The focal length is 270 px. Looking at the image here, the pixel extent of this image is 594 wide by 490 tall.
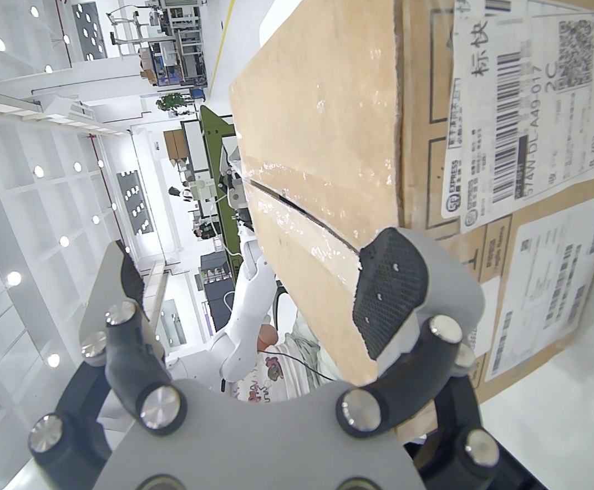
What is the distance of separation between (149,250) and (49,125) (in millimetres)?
3501

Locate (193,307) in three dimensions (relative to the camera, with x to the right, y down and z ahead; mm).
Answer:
(-2632, 1581, 6487)

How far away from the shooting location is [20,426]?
325.8 centimetres

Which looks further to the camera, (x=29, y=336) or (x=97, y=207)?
(x=97, y=207)

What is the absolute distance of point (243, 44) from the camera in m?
2.74

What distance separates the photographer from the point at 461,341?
7.3 centimetres

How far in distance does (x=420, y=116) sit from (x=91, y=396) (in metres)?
0.12

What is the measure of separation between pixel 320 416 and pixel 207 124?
3.011 feet

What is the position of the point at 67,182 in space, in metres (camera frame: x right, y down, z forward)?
(-4.904, -1.325, 4.978)

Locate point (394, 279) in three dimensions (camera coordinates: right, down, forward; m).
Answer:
(0.030, 0.011, 0.087)

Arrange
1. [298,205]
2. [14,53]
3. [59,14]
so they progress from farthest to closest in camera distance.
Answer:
[59,14]
[14,53]
[298,205]

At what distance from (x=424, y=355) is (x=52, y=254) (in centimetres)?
615.5

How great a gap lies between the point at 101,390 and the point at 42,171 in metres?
6.61

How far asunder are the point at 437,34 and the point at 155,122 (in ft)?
24.29

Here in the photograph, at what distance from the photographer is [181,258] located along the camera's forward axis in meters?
6.67

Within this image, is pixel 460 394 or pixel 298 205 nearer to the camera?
pixel 460 394

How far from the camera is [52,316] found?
160.29 inches

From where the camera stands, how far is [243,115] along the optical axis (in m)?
0.26

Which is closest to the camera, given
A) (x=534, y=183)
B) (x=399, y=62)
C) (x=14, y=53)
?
(x=399, y=62)

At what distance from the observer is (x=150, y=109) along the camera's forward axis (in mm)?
5738

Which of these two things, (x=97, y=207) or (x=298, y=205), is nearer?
(x=298, y=205)

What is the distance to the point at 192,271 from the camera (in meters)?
6.61

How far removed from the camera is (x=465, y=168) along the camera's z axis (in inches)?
3.73
